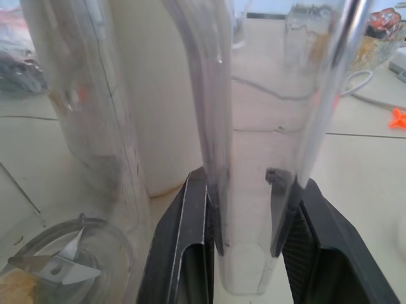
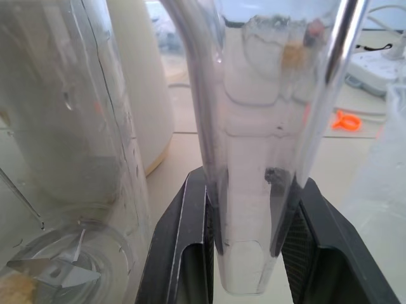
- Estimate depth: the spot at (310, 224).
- around 6.3 centimetres
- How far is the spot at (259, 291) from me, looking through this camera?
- around 9.9 centimetres
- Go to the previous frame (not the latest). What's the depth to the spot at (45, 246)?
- around 12.9 centimetres
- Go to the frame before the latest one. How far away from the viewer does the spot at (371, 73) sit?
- around 35.1 centimetres
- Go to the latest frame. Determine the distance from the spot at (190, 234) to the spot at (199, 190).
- around 1.4 centimetres
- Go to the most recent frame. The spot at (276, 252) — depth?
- around 8.0 centimetres
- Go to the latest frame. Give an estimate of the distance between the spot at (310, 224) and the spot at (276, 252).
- around 2.2 centimetres
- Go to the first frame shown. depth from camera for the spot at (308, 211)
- around 6.5 centimetres
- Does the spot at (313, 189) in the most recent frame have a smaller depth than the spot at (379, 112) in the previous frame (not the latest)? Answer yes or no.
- yes
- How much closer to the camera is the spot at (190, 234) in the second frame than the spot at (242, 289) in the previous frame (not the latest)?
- 3.8 centimetres
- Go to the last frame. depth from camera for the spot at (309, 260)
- around 6.1 centimetres
